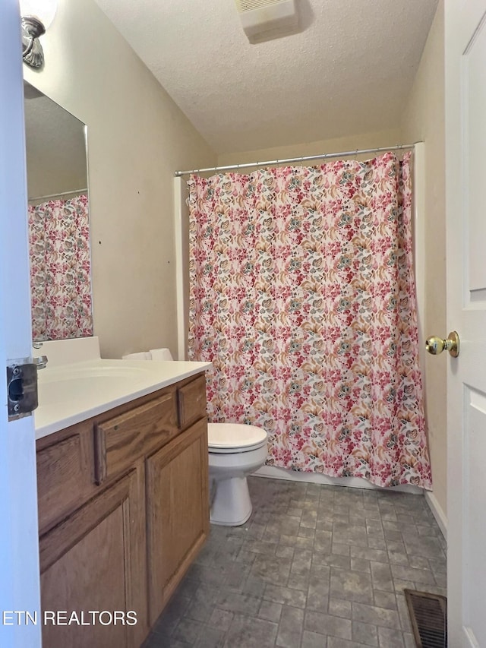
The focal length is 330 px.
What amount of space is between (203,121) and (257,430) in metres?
2.13

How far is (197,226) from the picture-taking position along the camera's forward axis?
2.17m

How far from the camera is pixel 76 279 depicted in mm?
1376

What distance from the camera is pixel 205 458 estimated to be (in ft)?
4.33

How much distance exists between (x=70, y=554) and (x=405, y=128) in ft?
9.11

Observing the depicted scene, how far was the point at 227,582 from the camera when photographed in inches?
50.3

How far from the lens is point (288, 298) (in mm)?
2023

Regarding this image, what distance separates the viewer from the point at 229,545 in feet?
4.88

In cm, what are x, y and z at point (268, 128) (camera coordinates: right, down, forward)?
(19, -145, 243)

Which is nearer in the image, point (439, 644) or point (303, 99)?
point (439, 644)

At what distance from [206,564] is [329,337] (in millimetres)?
1283

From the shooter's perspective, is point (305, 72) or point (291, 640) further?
point (305, 72)

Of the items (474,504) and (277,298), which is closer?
(474,504)

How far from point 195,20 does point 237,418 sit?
213 cm

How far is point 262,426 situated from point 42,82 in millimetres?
1990

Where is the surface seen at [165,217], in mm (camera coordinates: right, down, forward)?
(-486, -670, 2066)

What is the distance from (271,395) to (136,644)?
4.51 feet

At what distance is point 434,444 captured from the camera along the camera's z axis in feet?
5.66

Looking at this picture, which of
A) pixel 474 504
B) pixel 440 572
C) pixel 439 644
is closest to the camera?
pixel 474 504

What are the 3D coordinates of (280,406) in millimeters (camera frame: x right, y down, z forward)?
(235, 513, 2053)

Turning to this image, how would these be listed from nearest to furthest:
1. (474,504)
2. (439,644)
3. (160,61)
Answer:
(474,504) → (439,644) → (160,61)

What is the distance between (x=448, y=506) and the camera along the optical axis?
0.88 metres

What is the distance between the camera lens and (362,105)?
7.18 ft
